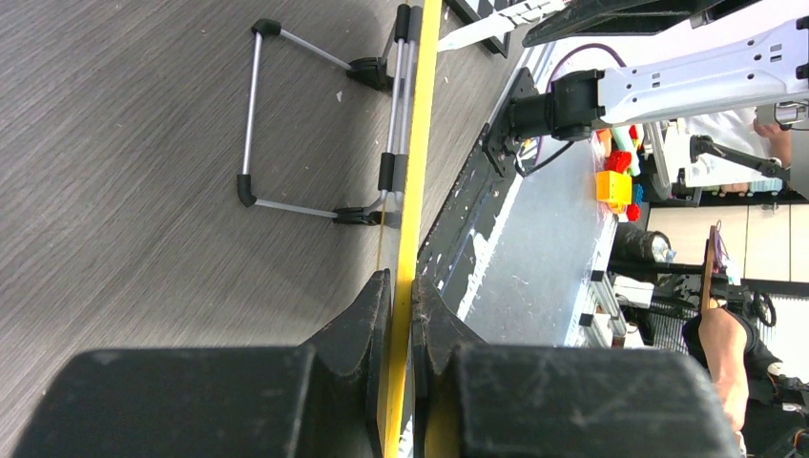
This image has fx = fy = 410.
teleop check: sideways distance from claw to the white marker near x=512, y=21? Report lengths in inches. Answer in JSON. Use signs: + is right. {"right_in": 2.1}
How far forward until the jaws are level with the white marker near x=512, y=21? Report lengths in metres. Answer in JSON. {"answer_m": 0.120}
